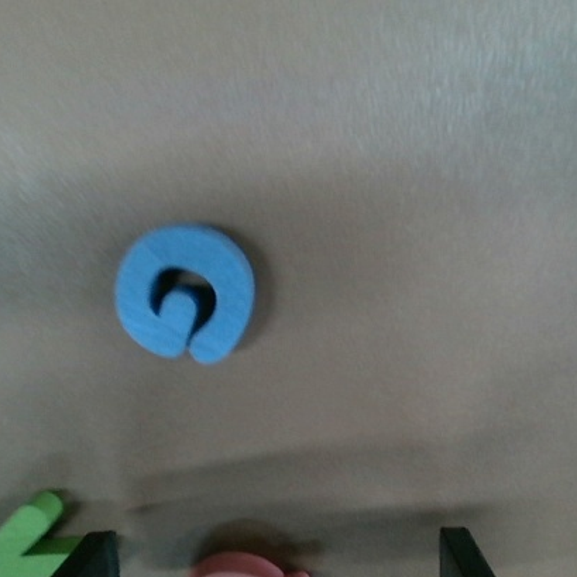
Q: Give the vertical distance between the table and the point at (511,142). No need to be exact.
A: 0 cm.
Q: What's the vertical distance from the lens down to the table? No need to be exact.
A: 13 cm.
